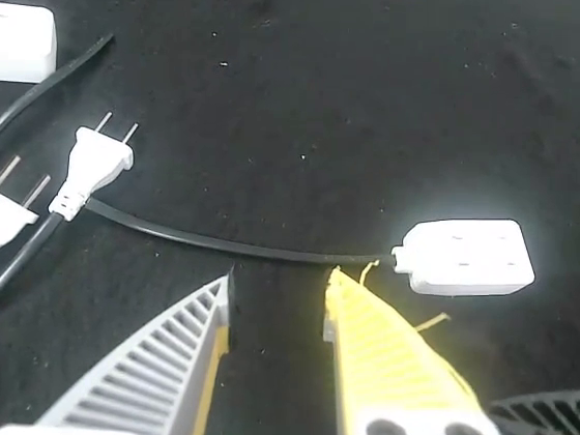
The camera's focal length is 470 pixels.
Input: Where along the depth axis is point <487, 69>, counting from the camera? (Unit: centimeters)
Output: around 29.3cm
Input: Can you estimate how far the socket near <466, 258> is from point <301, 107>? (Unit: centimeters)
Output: around 11.1cm
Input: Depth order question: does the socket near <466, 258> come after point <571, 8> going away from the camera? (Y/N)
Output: N
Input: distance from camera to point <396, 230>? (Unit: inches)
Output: around 9.1in
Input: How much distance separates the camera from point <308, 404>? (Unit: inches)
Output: around 7.4in
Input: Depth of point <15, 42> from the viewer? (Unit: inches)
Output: around 7.8in
